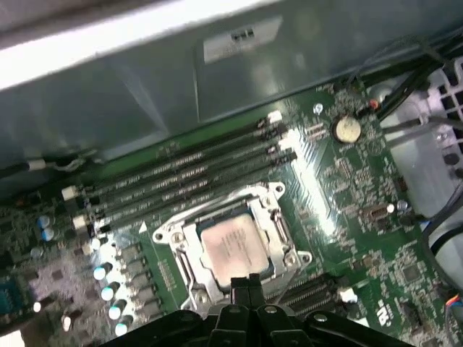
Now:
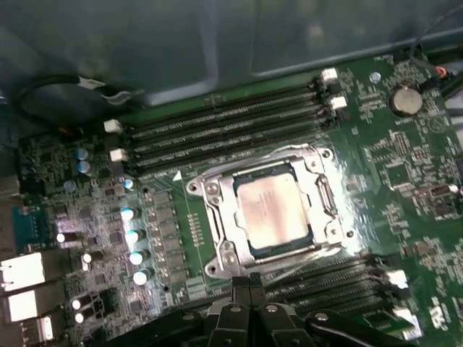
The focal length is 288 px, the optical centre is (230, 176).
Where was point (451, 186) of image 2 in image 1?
[388, 207]
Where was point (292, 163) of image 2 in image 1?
[249, 202]
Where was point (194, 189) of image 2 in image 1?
[160, 237]
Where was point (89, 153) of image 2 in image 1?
[51, 218]
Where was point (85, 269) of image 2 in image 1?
[67, 329]
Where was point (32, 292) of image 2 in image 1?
out of view
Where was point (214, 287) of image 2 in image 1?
hidden
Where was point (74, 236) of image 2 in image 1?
[50, 299]
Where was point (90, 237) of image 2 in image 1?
[66, 297]
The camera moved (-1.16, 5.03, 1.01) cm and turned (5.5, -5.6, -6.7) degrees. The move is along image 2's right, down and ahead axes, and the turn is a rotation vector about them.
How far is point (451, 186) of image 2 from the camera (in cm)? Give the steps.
In image 1: (388, 207)
Lens distortion: small
With the camera's turn undone = (388, 207) rotated by (-5.5, 5.6, 6.7) degrees = (423, 260)
Shift in y = 260 - 186 = 74 px
Pixels from centre = 260 - 176 = 84 px
Depth = (focal length * move down - pixels from centre * move ahead) / shift = (288 * 5.03 - 84 * 1.01) / 74 = (1448.64 - 84.84) / 74 = 1363.8 / 74 = 18.4 cm
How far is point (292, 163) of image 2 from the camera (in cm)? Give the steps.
In image 1: (249, 202)
Lens distortion: small
With the camera's turn undone = (249, 202) rotated by (-5.5, 5.6, 6.7) degrees = (273, 234)
Shift in y = 234 - 163 = 71 px
Pixels from centre = 234 - 176 = 58 px
Depth = (focal length * move down - pixels from centre * move ahead) / shift = (288 * 5.03 - 58 * 1.01) / 71 = (1448.64 - 58.58) / 71 = 1390.06 / 71 = 19.6 cm
